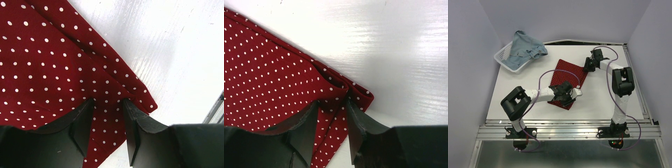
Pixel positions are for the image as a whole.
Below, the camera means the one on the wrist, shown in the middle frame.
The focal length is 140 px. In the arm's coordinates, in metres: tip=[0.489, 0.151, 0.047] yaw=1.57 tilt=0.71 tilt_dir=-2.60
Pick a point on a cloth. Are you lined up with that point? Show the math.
Cloth: at (269, 70)
Spot straight below the gripper: (331, 102)
Error right in the picture ≈ -0.084 m
Error up in the picture ≈ 0.031 m
Picture right, in the arm's axes = (cos(yaw), sin(yaw)) = (cos(1.57), sin(1.57)) = (0.001, 1.000)
Picture up, in the arm's axes = (-sin(yaw), cos(yaw)) = (-1.000, 0.001)
Move = error right × picture right + error up × picture up = -0.084 × (0.001, 1.000) + 0.031 × (-1.000, 0.001) = (-0.031, -0.084) m
Goal = tip + move = (0.489, 0.151) + (-0.031, -0.084) = (0.458, 0.067) m
Length of the move = √((-0.031)² + (-0.084)²) = 0.090 m
Lined up (within 0.02 m)? 0.090 ≥ 0.02, so no
